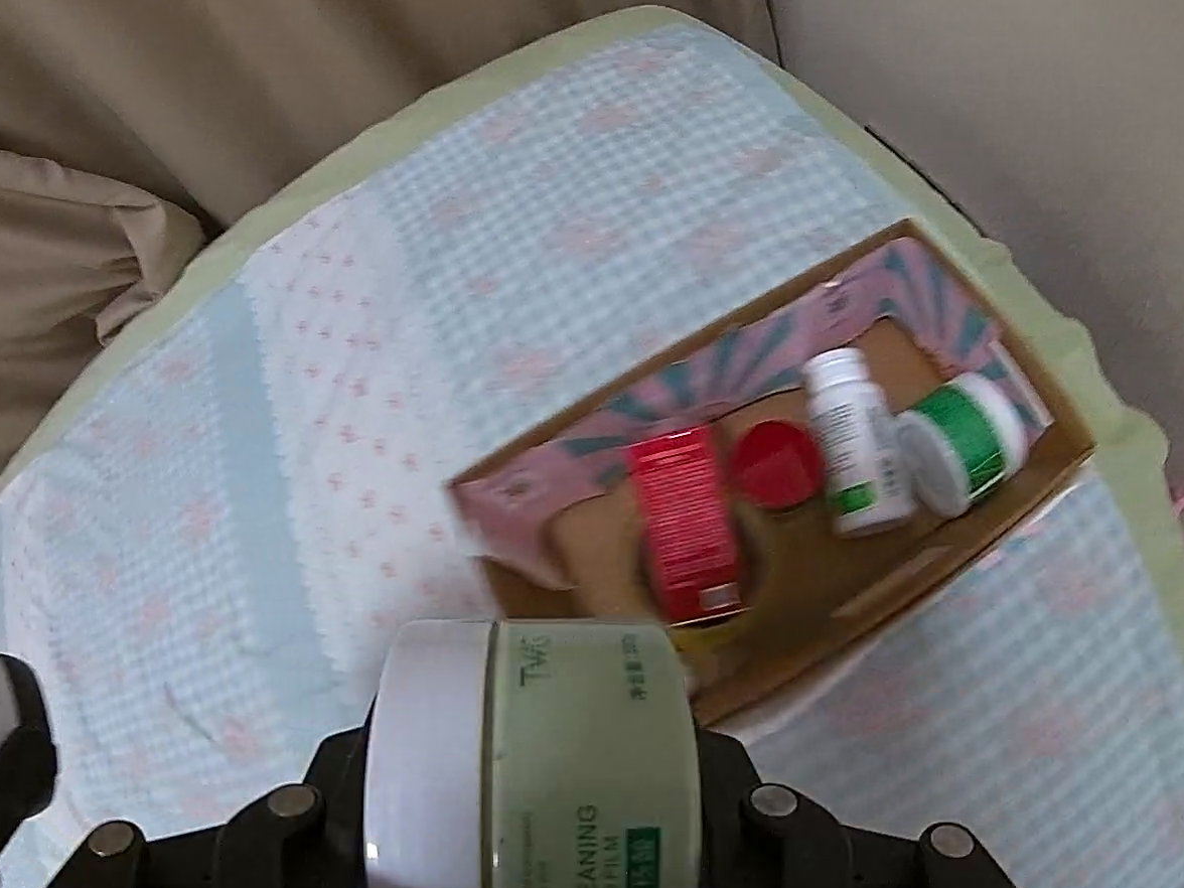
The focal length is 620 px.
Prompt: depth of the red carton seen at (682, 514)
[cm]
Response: 30.6 cm

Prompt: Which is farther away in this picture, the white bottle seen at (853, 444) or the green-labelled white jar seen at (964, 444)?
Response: the white bottle

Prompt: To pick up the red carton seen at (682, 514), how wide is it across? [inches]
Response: 1.8 in

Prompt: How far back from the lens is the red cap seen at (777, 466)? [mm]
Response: 337 mm

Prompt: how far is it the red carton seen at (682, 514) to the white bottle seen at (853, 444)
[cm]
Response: 11.4 cm

